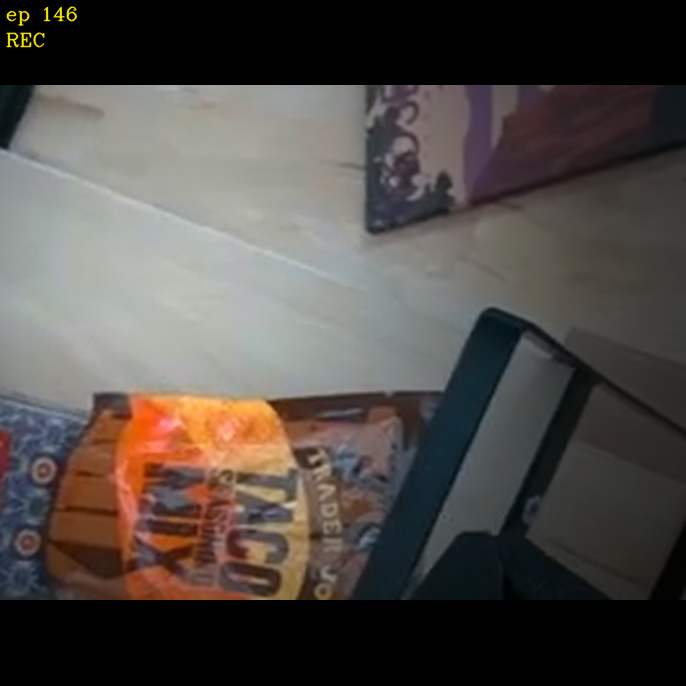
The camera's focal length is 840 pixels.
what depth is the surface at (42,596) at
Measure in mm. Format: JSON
{"estimate_mm": 262}
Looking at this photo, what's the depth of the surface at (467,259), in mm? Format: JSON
{"estimate_mm": 402}
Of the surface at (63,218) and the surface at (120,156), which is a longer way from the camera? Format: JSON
{"estimate": "surface at (120,156)"}
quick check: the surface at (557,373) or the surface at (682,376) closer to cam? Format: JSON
{"estimate": "surface at (557,373)"}
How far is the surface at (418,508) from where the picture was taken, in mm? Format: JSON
{"estimate_mm": 165}
